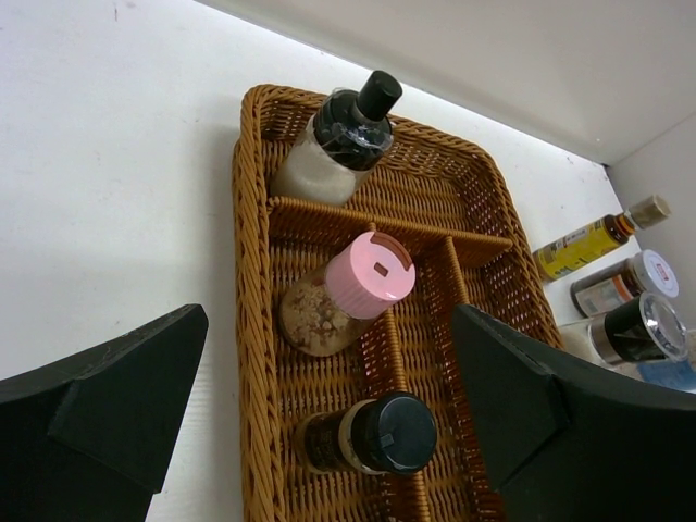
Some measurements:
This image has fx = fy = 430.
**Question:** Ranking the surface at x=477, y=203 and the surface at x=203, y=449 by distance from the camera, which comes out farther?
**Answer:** the surface at x=477, y=203

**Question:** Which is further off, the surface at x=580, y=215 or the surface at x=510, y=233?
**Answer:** the surface at x=580, y=215

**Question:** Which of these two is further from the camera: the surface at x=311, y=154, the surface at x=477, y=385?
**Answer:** the surface at x=311, y=154

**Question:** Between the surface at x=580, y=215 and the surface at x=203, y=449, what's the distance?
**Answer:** about 0.630 m

